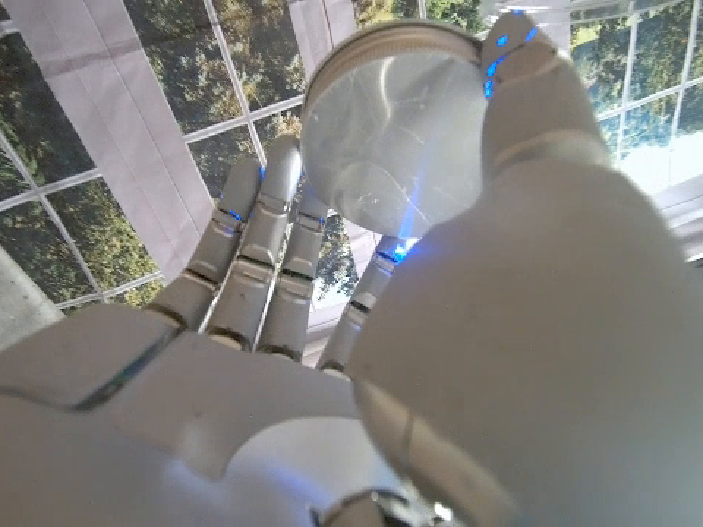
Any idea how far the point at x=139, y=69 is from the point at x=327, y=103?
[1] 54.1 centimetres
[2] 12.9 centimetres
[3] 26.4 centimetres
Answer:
[1]
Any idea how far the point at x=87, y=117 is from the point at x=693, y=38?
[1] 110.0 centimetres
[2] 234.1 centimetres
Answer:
[1]
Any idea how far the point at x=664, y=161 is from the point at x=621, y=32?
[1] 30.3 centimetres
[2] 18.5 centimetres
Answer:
[1]
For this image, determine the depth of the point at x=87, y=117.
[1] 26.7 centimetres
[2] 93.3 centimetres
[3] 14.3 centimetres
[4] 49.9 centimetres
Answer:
[4]
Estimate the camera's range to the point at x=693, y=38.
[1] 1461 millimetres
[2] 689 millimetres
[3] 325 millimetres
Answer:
[2]
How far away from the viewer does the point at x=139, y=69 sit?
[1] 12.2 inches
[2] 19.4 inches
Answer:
[2]
